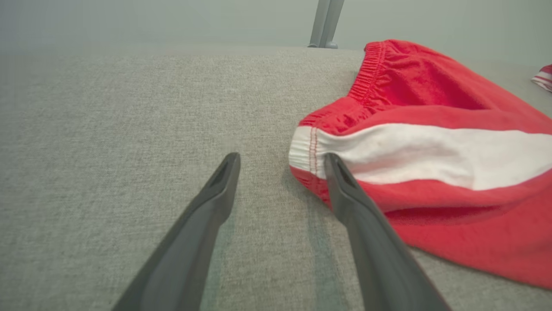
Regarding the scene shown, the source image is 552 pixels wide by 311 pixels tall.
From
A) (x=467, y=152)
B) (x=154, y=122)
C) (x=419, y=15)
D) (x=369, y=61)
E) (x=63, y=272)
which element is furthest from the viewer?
(x=419, y=15)

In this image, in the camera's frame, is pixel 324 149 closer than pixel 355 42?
Yes

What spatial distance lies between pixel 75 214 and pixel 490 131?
0.228 metres

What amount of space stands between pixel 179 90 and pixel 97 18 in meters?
0.453

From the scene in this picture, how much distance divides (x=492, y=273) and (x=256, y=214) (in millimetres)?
129

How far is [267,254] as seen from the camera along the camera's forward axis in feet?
0.325

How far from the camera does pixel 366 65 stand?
0.178m

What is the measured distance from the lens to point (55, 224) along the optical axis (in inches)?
3.75

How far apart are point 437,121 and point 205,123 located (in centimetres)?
14.4

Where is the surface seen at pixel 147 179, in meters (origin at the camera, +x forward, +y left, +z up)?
(0.116, 0.071, -0.016)

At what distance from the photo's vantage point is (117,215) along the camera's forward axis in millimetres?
102

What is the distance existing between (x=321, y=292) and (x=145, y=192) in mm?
101

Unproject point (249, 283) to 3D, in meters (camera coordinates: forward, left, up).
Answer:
(0.091, 0.011, -0.059)

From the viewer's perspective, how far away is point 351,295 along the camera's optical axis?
9.3 cm

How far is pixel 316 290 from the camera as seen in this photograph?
0.303 ft

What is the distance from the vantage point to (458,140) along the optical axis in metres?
0.111

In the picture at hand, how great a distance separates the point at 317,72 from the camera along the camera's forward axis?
215 millimetres

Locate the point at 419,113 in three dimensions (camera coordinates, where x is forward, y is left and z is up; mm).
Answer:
(119, -82, 21)

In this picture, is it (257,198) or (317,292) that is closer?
(317,292)

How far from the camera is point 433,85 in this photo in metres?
0.160

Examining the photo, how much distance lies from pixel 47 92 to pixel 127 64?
0.063 m

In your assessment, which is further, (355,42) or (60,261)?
(355,42)

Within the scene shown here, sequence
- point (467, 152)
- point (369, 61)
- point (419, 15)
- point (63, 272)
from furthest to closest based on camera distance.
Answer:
1. point (419, 15)
2. point (369, 61)
3. point (467, 152)
4. point (63, 272)
